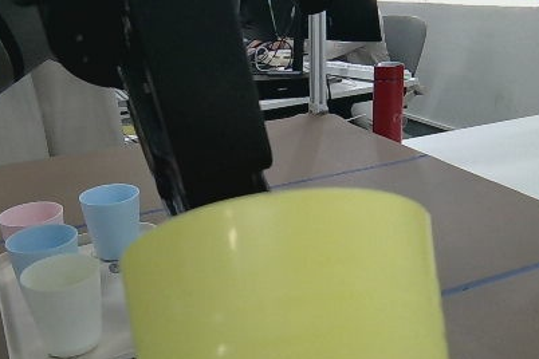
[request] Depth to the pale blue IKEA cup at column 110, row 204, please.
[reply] 769mm
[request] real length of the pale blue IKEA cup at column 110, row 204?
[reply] 104mm
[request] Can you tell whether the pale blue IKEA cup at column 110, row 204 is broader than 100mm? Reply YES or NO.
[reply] NO
